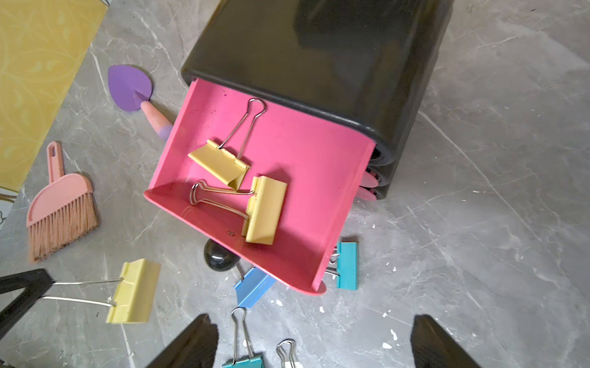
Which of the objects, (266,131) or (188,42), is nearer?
(266,131)

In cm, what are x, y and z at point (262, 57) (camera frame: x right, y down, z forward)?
(-2.4, -9.1, 19.8)

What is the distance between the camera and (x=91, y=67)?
0.53 meters

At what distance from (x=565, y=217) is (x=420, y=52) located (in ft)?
0.86

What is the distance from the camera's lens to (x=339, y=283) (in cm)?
30.1

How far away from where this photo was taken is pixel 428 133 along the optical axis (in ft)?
1.09

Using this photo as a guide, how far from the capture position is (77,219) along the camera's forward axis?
42.6 cm

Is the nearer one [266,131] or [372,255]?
[266,131]

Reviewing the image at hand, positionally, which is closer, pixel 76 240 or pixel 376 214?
pixel 376 214

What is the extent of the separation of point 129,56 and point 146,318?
0.47 metres

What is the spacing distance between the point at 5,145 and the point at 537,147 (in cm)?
86.7

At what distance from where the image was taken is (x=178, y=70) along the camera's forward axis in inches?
18.50

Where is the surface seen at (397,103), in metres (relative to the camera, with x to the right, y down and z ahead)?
(0.070, -0.051, 0.171)

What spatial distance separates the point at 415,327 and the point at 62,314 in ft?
1.66

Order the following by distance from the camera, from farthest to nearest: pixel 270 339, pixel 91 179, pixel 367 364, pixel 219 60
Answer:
pixel 91 179
pixel 270 339
pixel 367 364
pixel 219 60

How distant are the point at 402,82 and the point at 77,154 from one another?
0.55 m

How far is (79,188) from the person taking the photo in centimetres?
44.3

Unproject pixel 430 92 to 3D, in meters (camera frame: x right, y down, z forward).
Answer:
(0.189, -0.119, 0.346)

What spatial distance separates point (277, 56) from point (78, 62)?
634mm

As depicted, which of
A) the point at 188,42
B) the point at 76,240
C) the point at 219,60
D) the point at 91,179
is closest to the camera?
the point at 219,60

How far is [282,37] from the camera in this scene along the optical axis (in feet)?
0.65

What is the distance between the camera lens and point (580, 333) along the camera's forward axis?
24.3cm

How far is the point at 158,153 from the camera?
1.419 feet
